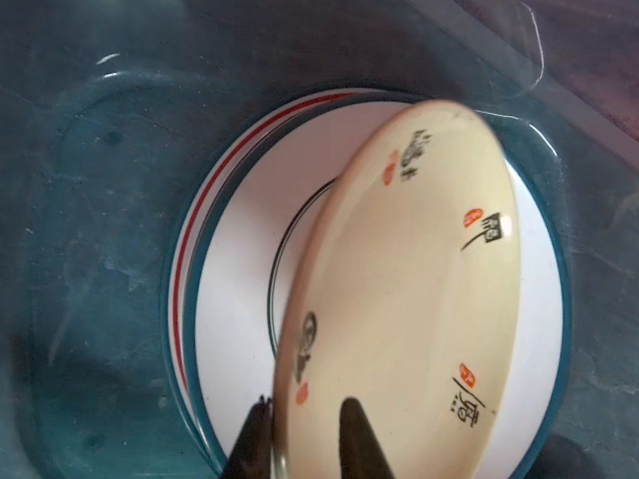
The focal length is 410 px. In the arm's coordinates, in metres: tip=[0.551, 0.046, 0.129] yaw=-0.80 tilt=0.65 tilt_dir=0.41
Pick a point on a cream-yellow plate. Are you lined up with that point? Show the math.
Cream-yellow plate: at (400, 321)
Where the gripper would land if it went straight down: (291, 409)
Gap right in the image ≈ 0.046 m
Gap up in the image ≈ 0.015 m
Image right, in the arm's axes = (cos(yaw), sin(yaw)) = (cos(-0.80), sin(-0.80)) = (0.697, -0.717)
Image up, in the arm's axes = (-sin(yaw), cos(yaw)) = (0.717, 0.697)
Move = gap right × image right + gap up × image up = 0.046 × (0.697, -0.717) + 0.015 × (0.717, 0.697) = (0.043, -0.023) m
Goal = tip + move = (0.551, 0.046) + (0.043, -0.023) = (0.594, 0.023) m
Distance to move = √(0.043² + (-0.023)²) = 0.049 m
Lined up (within 0.02 m)? 0.049 ≥ 0.02, so no
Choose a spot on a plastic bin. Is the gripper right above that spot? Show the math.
Plastic bin: at (41, 36)
Where the gripper would land if it went straight down: (291, 409)
Gap right in the image ≈ -0.097 m
Gap up in the image ≈ 0.132 m
Image right, in the arm's axes = (cos(yaw), sin(yaw)) = (cos(-0.80), sin(-0.80)) = (0.697, -0.717)
Image up, in the arm's axes = (-sin(yaw), cos(yaw)) = (0.717, 0.697)
Move = gap right × image right + gap up × image up = -0.097 × (0.697, -0.717) + 0.132 × (0.717, 0.697) = (0.027, 0.162) m
Goal = tip + move = (0.551, 0.046) + (0.027, 0.162) = (0.578, 0.208) m
Distance to move = √(0.027² + 0.162²) = 0.164 m
Lined up (within 0.02 m)? 0.164 ≥ 0.02, so no
